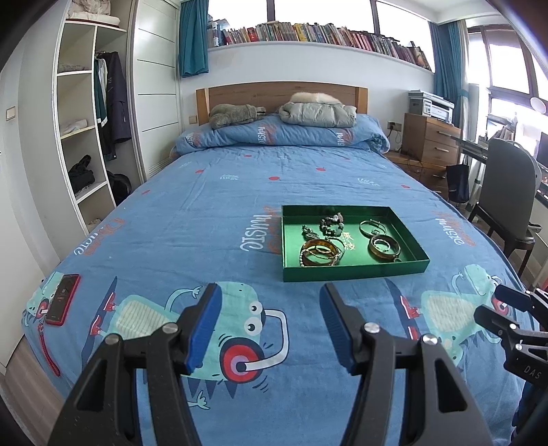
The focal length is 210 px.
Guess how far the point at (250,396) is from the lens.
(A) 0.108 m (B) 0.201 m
B
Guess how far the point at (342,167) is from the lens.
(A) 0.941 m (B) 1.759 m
A
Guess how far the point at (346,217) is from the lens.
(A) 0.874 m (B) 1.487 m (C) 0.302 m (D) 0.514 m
D
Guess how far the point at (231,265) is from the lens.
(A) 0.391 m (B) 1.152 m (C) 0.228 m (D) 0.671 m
A
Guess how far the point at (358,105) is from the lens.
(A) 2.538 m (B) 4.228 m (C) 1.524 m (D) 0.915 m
C
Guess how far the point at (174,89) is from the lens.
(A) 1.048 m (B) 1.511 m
B
